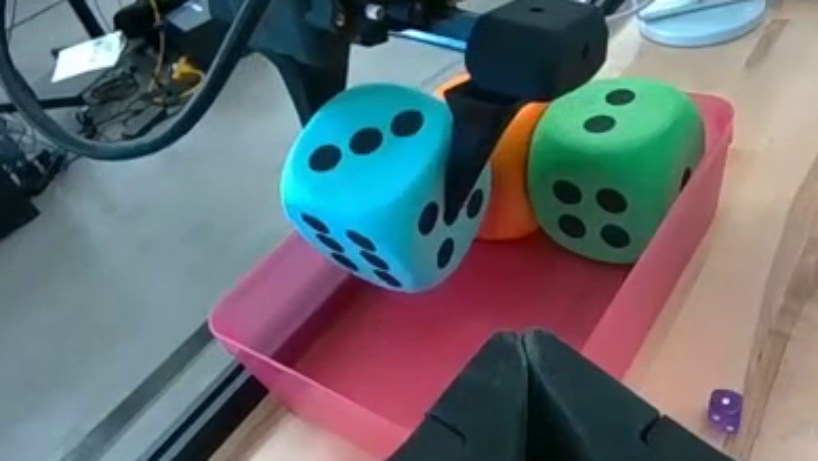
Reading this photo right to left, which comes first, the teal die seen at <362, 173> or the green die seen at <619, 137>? The green die
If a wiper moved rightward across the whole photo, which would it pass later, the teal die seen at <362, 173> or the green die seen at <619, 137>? The green die
